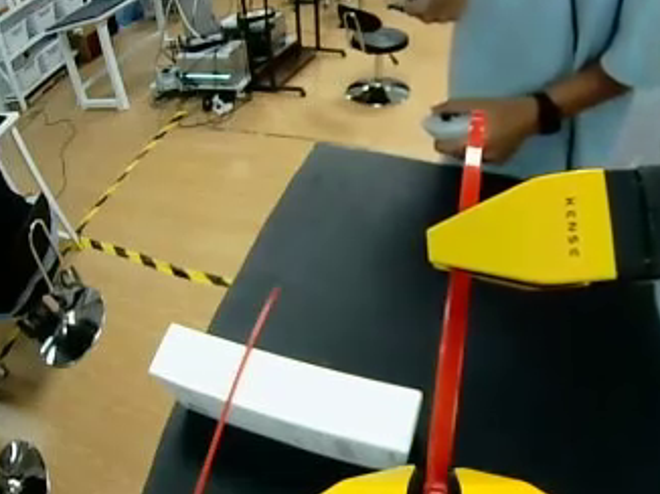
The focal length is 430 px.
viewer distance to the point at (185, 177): 2.1 m
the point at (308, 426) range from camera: 0.4 m
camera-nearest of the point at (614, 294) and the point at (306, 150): The point at (614, 294)
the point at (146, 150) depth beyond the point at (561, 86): 1.8 m
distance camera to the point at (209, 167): 2.1 m
